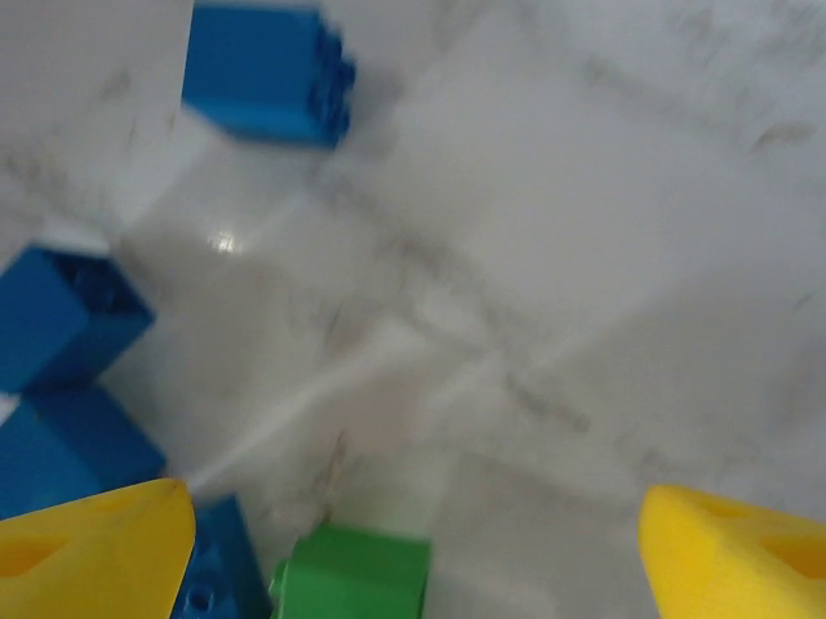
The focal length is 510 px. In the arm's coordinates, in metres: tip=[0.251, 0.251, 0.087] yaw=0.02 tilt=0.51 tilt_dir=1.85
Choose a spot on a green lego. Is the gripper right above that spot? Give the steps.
Green lego: at (345, 573)
Spot straight below the gripper: (449, 437)
Offset right in the image ≈ -0.027 m
Offset up in the image ≈ -0.033 m
Image right, in the arm's axes = (cos(yaw), sin(yaw)) = (cos(0.02), sin(0.02)) = (1.000, 0.020)
Image up, in the arm's axes = (-sin(yaw), cos(yaw)) = (-0.020, 1.000)
Move = offset right × image right + offset up × image up = -0.027 × (1.000, 0.020) + (-0.033) × (-0.020, 1.000) = (-0.026, -0.034) m
Target = tip + move = (0.251, 0.251) + (-0.026, -0.034) = (0.225, 0.217) m
Distance to move = √((-0.026)² + (-0.034)²) = 0.043 m
Lined up (within 0.02 m)? 0.043 ≥ 0.02, so no
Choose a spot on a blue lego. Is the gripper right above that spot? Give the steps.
Blue lego: at (267, 76)
Spot straight below the gripper: (449, 437)
Offset right in the image ≈ -0.047 m
Offset up in the image ≈ 0.105 m
Image right, in the arm's axes = (cos(yaw), sin(yaw)) = (cos(0.02), sin(0.02)) = (1.000, 0.020)
Image up, in the arm's axes = (-sin(yaw), cos(yaw)) = (-0.020, 1.000)
Move = offset right × image right + offset up × image up = -0.047 × (1.000, 0.020) + 0.105 × (-0.020, 1.000) = (-0.049, 0.104) m
Target = tip + move = (0.251, 0.251) + (-0.049, 0.104) = (0.202, 0.355) m
Distance to move = √((-0.049)² + 0.104²) = 0.115 m
Lined up (within 0.02 m)? 0.115 ≥ 0.02, so no
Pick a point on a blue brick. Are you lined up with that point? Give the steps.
Blue brick: at (70, 445)
Spot straight below the gripper: (449, 437)
Offset right in the image ≈ -0.112 m
Offset up in the image ≈ -0.001 m
Image right, in the arm's axes = (cos(yaw), sin(yaw)) = (cos(0.02), sin(0.02)) = (1.000, 0.020)
Image up, in the arm's axes = (-sin(yaw), cos(yaw)) = (-0.020, 1.000)
Move = offset right × image right + offset up × image up = -0.112 × (1.000, 0.020) + (-0.001) × (-0.020, 1.000) = (-0.112, -0.003) m
Target = tip + move = (0.251, 0.251) + (-0.112, -0.003) = (0.139, 0.248) m
Distance to move = √((-0.112)² + (-0.003)²) = 0.112 m
Lined up (within 0.02 m)? 0.112 ≥ 0.02, so no
